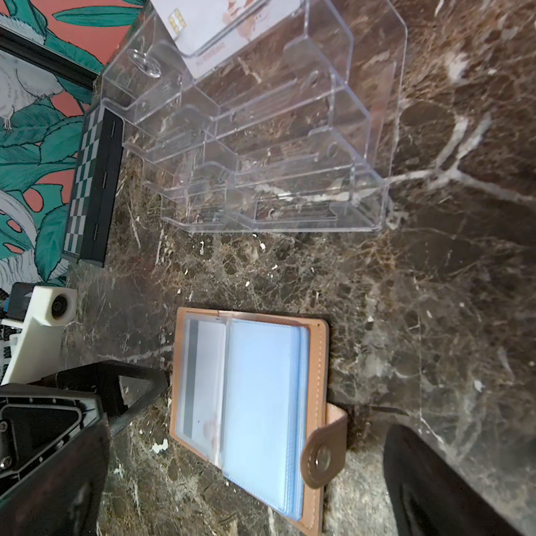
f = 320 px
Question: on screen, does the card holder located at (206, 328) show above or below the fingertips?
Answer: above

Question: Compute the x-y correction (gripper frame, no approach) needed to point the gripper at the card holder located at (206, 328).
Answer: 2.7 centimeters left, then 7.6 centimeters down

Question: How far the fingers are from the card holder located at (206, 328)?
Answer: 16.6 centimeters

